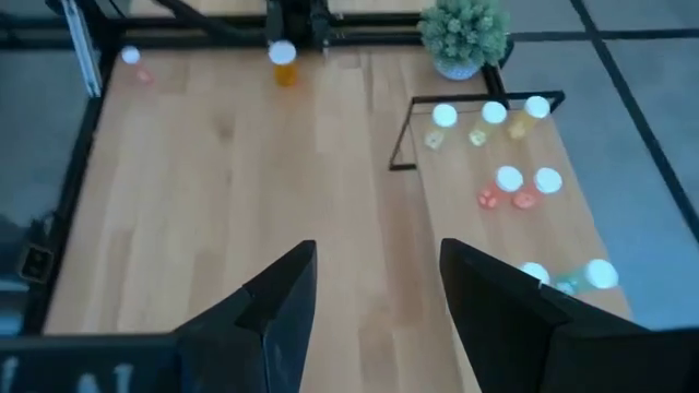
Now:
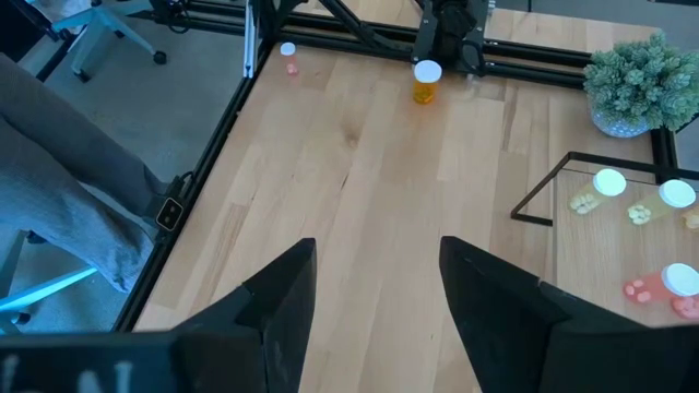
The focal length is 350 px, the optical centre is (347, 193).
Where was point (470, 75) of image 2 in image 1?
[325, 50]
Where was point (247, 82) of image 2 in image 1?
[95, 101]
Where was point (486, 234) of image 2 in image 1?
[373, 191]
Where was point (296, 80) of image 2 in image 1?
[151, 88]
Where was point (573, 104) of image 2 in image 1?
[420, 58]
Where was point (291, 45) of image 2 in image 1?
[134, 52]
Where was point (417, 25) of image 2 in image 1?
[264, 8]
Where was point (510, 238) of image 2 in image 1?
[393, 189]
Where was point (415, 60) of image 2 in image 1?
[269, 44]
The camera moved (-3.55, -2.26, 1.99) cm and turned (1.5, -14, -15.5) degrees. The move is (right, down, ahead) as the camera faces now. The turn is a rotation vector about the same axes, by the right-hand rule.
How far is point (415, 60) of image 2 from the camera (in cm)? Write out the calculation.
In image 1: (269, 44)
Lens distortion: small
With the camera's turn undone = (269, 44) rotated by (-1.5, 14, 15.5) degrees = (395, 52)
Parallax in x = 395 − 415 = -20 px
Pixels from centre = 395 − 347 = 48 px
Depth = (focal length × move right − pixels from centre × move ahead) ÷ parallax = (350 × (-3.55) − 48 × 1.99) ÷ (-20) = (-1242.5 − 95.52) ÷ (-20) = -1338.02 ÷ (-20) = 66.9 cm
